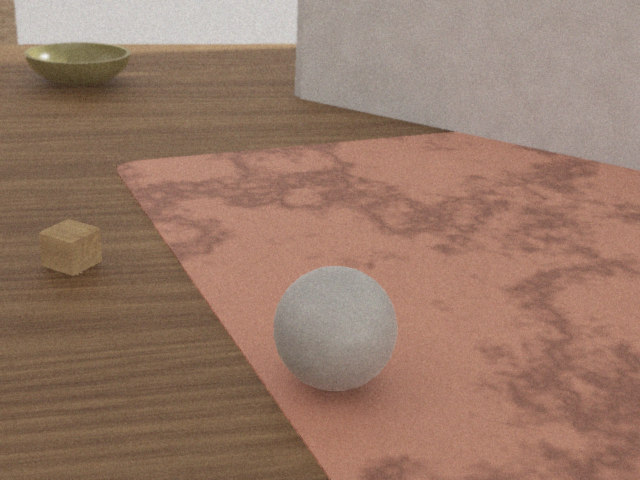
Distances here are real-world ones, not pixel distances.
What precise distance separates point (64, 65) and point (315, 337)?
44.7cm

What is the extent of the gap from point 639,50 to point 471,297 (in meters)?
0.238

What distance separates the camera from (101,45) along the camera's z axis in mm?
729

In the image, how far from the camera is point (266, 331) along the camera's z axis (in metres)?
0.347

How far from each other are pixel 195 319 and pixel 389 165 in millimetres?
220

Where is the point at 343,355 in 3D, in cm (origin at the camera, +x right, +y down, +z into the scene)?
(0.8, 3.7, 28.7)

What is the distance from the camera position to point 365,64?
638mm

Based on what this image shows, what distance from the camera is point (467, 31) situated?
0.587 meters

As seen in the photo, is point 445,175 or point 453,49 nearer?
point 445,175

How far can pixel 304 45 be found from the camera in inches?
26.05

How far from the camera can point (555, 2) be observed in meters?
0.550

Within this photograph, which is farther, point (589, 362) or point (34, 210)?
point (34, 210)

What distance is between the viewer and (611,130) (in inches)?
21.85

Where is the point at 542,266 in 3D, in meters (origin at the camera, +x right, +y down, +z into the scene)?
(0.103, 0.012, 0.414)

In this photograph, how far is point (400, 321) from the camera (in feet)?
1.178

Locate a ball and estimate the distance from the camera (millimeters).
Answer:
(335, 328), 286 millimeters

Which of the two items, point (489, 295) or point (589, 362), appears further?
point (489, 295)

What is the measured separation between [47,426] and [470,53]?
0.402 metres
